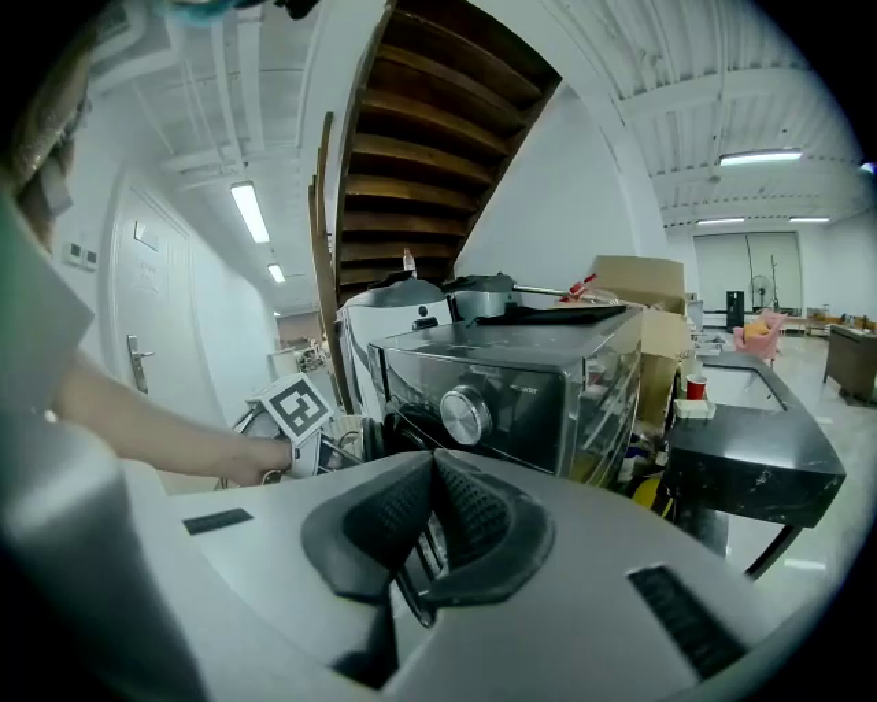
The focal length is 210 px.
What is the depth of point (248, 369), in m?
2.388
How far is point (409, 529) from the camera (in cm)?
8.0
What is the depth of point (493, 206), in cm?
155.2
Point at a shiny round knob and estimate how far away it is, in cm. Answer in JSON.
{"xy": [463, 410], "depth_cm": 20.5}
